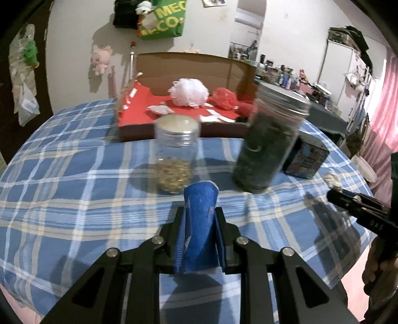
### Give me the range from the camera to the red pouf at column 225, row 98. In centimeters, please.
Approx. 35.7 cm

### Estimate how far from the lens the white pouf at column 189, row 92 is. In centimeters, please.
Approx. 31.4 cm

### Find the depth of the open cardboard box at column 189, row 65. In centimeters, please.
Approx. 35.9 cm

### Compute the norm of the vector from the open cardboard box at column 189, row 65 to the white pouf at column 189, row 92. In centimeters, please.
Approx. 13.5 cm

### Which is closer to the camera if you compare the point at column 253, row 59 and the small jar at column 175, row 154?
The small jar at column 175, row 154

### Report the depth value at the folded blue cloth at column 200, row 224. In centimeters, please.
Approx. 10.4 cm

